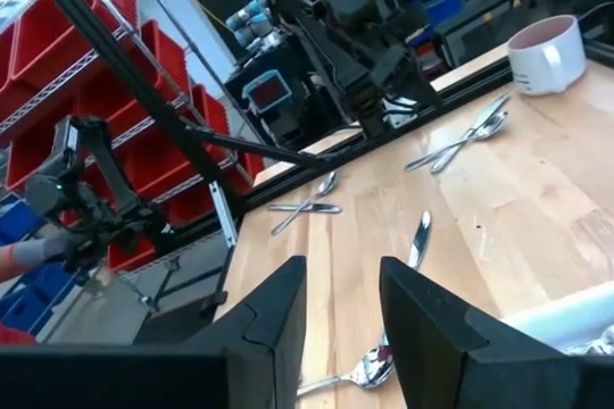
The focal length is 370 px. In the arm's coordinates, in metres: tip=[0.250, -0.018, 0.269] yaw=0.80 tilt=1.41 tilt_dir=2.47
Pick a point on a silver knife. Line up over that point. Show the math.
Silver knife: pixel (423, 233)
Spot straight below the gripper: below the image
Offset right in the image ≈ 0.007 m
Offset up in the image ≈ 0.332 m
Image right, in the arm's axes = (cos(yaw), sin(yaw)) = (cos(0.80), sin(0.80)) = (0.697, 0.717)
Image up, in the arm's axes = (-sin(yaw), cos(yaw)) = (-0.717, 0.697)
Move = offset right · image right + offset up · image up = 0.007 · (0.697, 0.717) + 0.332 · (-0.717, 0.697) = (-0.233, 0.236) m
New position = tip + move = (0.250, -0.018) + (-0.233, 0.236) = (0.017, 0.218) m
Length of the move = √((-0.233)² + 0.236²) = 0.332 m
Lined up before moving (within 0.02 m)? 0.332 ≥ 0.02, so no
